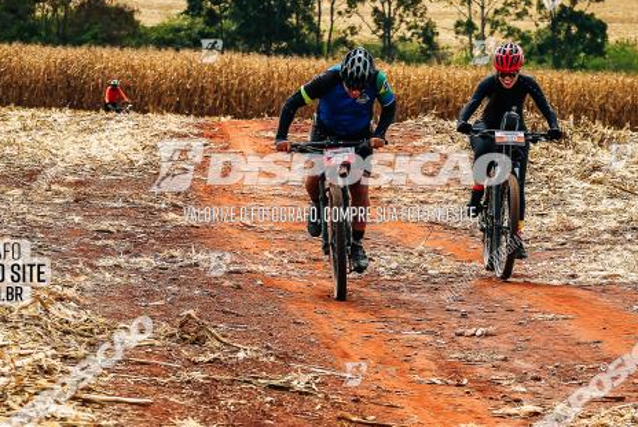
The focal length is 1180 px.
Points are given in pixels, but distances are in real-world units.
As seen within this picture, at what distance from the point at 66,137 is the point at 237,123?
5.74 metres

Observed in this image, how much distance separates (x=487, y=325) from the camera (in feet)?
34.4

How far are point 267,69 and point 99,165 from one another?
12988 mm

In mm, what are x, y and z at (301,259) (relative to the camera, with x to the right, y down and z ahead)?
(-194, 523, 13464)

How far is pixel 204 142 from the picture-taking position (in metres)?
24.1

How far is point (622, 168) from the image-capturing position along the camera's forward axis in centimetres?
1922

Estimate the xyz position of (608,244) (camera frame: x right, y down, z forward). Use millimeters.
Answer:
(3471, 371, 14119)

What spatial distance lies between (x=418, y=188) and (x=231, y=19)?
1319 inches

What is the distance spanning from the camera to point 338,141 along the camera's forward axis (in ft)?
37.1

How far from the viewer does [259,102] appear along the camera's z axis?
1198 inches

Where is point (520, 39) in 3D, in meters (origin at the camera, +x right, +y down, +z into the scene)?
(8.50, -7.34, 49.60)

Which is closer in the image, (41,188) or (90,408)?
(90,408)

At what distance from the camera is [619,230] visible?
1473 cm

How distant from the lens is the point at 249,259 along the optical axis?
13.2m

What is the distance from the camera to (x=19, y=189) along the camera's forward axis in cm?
1655

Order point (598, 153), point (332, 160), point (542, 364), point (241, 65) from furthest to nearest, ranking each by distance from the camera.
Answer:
point (241, 65), point (598, 153), point (332, 160), point (542, 364)

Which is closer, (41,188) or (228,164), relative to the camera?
(41,188)

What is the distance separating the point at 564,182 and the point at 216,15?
117 feet

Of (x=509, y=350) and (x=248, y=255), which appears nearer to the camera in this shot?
(x=509, y=350)

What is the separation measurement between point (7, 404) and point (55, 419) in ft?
1.12

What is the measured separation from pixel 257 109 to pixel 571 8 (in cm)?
2270

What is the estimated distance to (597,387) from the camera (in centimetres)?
863

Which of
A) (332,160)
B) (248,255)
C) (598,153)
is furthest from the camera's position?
(598,153)
